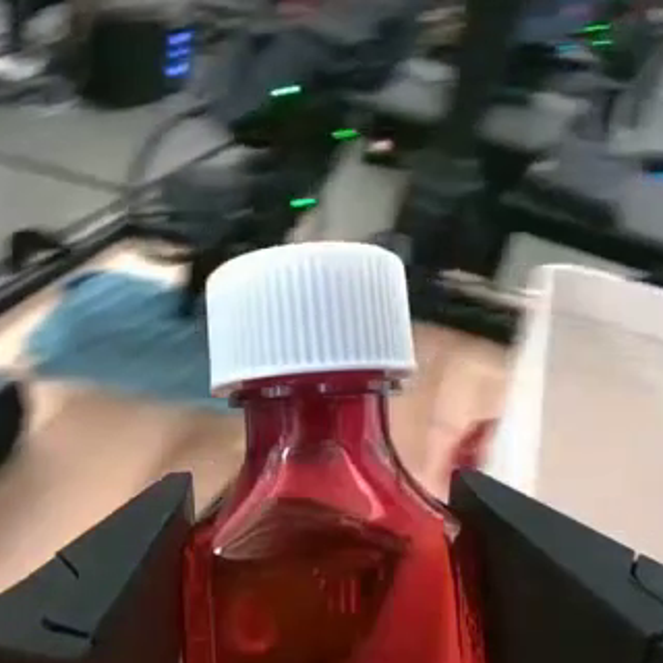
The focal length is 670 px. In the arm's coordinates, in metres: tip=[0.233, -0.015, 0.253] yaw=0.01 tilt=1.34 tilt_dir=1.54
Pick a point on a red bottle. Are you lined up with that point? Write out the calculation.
Red bottle: pixel (332, 641)
Spot straight below the gripper: (329, 496)
Offset right in the picture ≈ -0.003 m
Offset up in the picture ≈ -0.031 m
Picture right, in the arm's axes = (cos(yaw), sin(yaw)) = (cos(0.01), sin(0.01)) = (1.000, 0.010)
Picture up, in the arm's axes = (-sin(yaw), cos(yaw)) = (-0.010, 1.000)
Move = offset right × picture right + offset up × picture up = -0.003 × (1.000, 0.010) + (-0.031) × (-0.010, 1.000) = (-0.003, -0.031) m
New position = tip + move = (0.233, -0.015) + (-0.003, -0.031) = (0.230, -0.046) m
Length of the move = √((-0.003)² + (-0.031)²) = 0.031 m
Lined up (within 0.02 m)? 0.031 ≥ 0.02, so no
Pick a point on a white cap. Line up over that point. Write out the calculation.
White cap: pixel (305, 299)
Spot straight below the gripper: (329, 496)
Offset right in the picture ≈ -0.011 m
Offset up in the picture ≈ -0.001 m
Picture right, in the arm's axes = (cos(yaw), sin(yaw)) = (cos(0.01), sin(0.01)) = (1.000, 0.010)
Picture up, in the arm's axes = (-sin(yaw), cos(yaw)) = (-0.010, 1.000)
Move = offset right × picture right + offset up × picture up = -0.011 × (1.000, 0.010) + (-0.001) × (-0.010, 1.000) = (-0.011, -0.001) m
New position = tip + move = (0.233, -0.015) + (-0.011, -0.001) = (0.222, -0.016) m
Length of the move = √((-0.011)² + (-0.001)²) = 0.011 m
Lined up before moving (within 0.02 m)? 0.011 < 0.02, so yes
